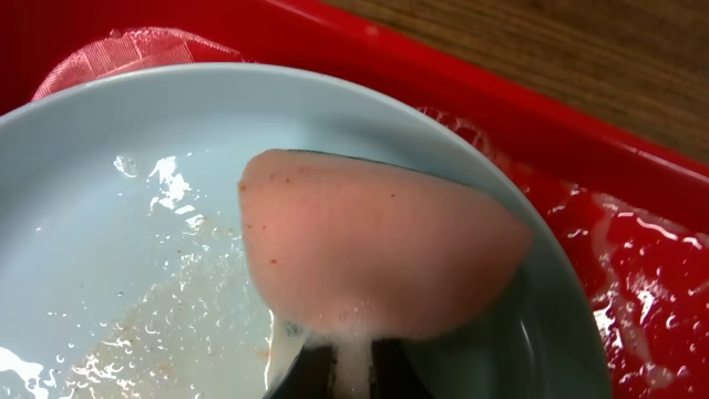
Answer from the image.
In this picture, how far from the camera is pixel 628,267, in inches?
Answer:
About 4.3in.
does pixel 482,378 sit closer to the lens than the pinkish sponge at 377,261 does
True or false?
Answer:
False.
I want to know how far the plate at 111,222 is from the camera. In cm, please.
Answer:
About 10.0cm.
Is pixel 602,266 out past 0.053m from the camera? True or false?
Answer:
True.
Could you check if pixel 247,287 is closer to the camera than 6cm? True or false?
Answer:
False.
